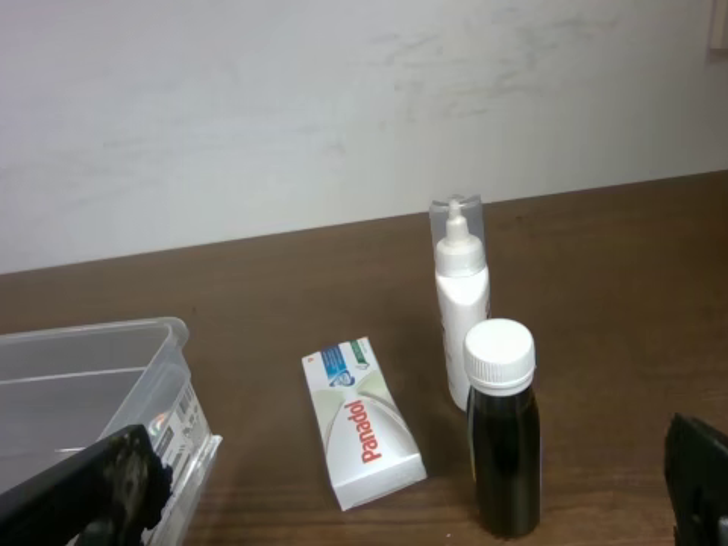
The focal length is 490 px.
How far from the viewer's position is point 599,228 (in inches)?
19.83

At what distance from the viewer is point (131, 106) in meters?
0.595

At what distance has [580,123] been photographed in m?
0.560

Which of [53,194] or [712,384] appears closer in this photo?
[712,384]

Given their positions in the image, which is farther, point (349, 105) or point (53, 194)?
point (53, 194)

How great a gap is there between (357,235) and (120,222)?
0.323 m

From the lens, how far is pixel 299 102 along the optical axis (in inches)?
22.90

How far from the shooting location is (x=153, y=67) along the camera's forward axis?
572mm

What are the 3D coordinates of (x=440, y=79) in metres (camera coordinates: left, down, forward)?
(-0.088, -0.221, 0.556)

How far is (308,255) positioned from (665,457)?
50.7 centimetres

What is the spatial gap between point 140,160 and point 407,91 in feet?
1.119

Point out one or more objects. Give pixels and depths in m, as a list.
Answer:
- white cap (499, 357): 0.200 m
- white spray bottle (461, 304): 0.274 m
- white Panadol box (361, 422): 0.300 m

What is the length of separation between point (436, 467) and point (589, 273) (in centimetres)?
24.4

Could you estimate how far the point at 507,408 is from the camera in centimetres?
20.6

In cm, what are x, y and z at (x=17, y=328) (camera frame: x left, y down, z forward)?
(38.0, 6.1, 55.7)

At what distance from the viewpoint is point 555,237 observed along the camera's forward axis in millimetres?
505

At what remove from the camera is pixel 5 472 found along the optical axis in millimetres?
362
